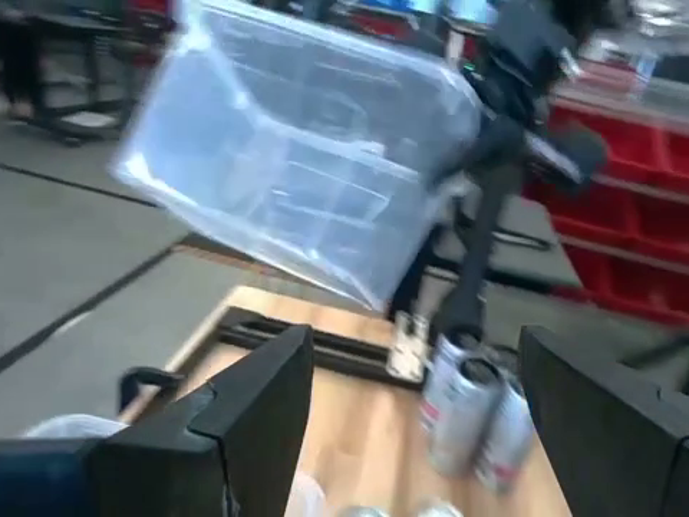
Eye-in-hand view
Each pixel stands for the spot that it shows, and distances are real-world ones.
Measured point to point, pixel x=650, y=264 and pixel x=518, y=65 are 244.1 centimeters apart.
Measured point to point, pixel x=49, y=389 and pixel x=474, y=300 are 169.2 centimeters apart.
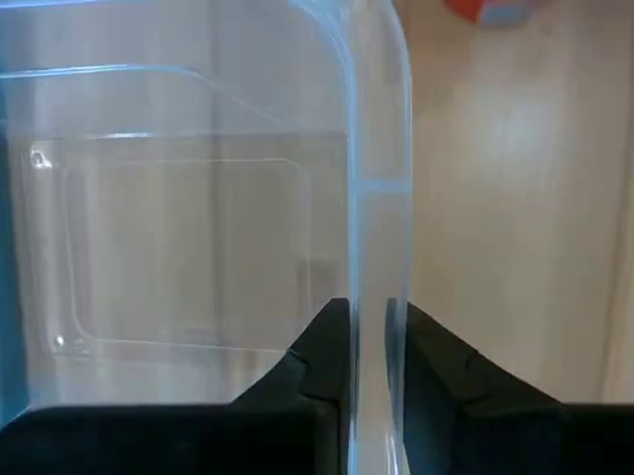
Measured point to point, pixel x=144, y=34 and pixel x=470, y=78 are 17.8 centimeters apart.
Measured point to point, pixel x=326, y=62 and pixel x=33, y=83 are 17.4 centimeters apart.
